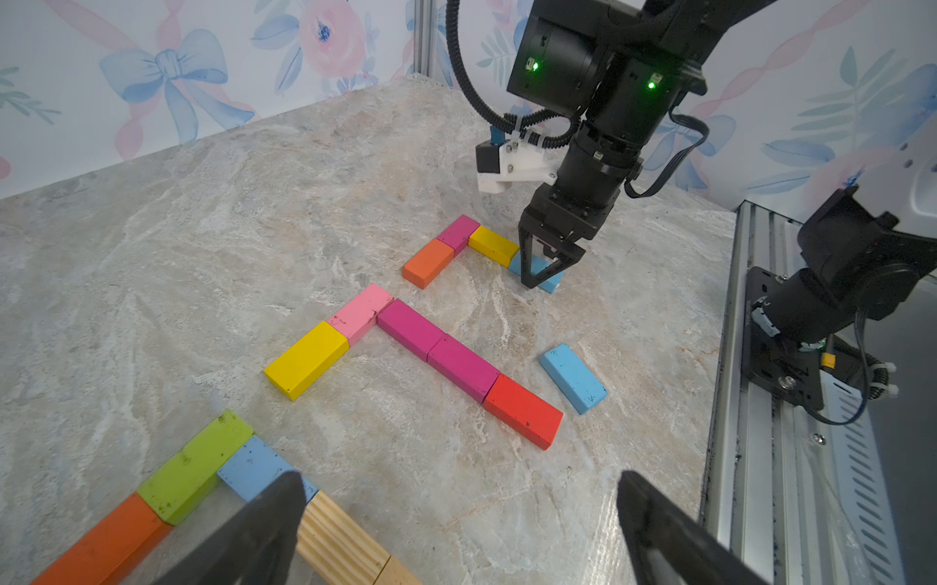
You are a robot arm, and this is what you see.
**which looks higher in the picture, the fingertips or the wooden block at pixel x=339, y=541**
the fingertips

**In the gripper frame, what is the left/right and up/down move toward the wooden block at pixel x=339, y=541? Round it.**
left 0.07 meters, then down 0.13 meters

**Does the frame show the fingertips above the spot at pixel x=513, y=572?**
yes

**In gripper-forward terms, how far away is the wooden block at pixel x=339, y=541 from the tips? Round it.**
0.05 meters

